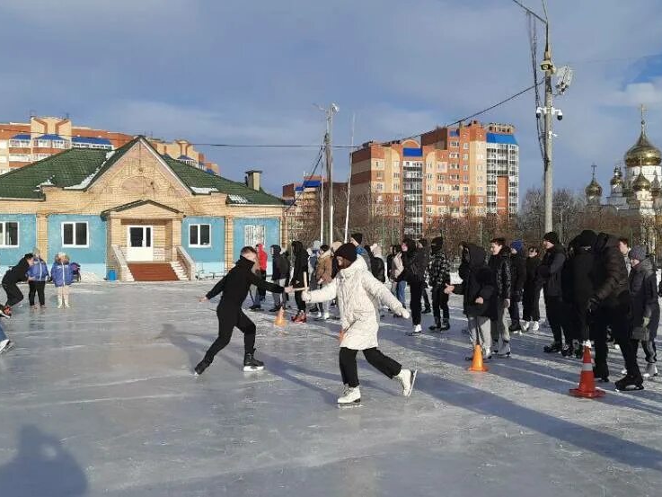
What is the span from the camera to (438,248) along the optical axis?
42.6ft

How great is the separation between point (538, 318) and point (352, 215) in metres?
61.9

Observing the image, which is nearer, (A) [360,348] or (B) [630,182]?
(A) [360,348]

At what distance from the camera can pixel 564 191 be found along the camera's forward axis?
221 feet

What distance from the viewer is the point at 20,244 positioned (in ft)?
126

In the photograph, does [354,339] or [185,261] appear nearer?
[354,339]

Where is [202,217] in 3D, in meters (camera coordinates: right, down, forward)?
(-7.55, -1.80, 42.11)

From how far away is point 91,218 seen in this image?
39.8m

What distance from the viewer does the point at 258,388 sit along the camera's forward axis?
8372 millimetres

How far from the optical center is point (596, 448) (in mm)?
5682

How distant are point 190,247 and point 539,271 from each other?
3220 centimetres

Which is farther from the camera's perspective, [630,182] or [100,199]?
[630,182]

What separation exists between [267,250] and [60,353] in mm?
33157

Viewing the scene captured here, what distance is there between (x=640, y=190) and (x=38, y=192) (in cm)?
5796

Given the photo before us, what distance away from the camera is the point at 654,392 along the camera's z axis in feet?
26.0

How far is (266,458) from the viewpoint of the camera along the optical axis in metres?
5.49

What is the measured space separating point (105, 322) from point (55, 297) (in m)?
8.57

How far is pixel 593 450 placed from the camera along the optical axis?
18.4ft

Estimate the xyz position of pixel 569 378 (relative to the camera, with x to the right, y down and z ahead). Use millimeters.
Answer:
(3026, 1649, 8839)

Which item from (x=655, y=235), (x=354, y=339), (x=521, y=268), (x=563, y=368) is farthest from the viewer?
(x=655, y=235)

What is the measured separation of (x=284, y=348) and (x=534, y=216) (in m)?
50.9

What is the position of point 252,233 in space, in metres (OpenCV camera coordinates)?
(-4.75, -0.93, 43.49)

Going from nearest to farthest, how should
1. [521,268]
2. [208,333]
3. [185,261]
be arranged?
[521,268], [208,333], [185,261]
